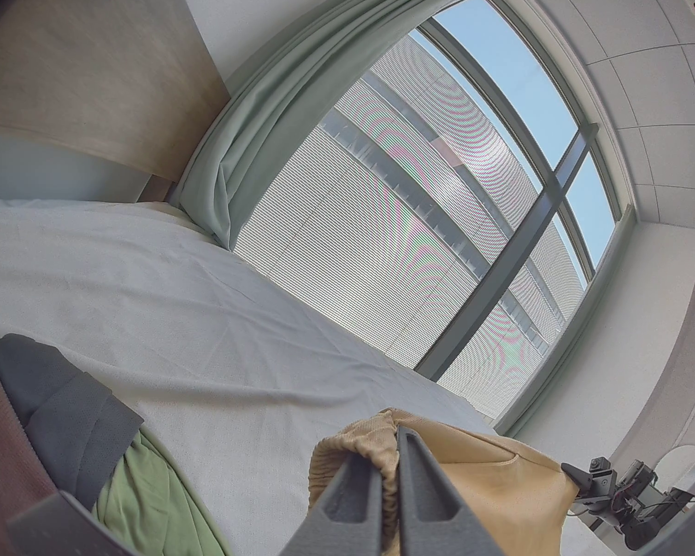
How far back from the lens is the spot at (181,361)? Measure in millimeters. About 283 millimeters.
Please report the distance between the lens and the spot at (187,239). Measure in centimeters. About 68.7 centimeters.
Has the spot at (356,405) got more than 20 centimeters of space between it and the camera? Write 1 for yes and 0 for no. 1
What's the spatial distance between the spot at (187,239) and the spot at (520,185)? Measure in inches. About 71.3 inches.
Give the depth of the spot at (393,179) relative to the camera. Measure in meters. About 1.105 meters.
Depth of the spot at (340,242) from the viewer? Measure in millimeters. About 1106 millimeters.
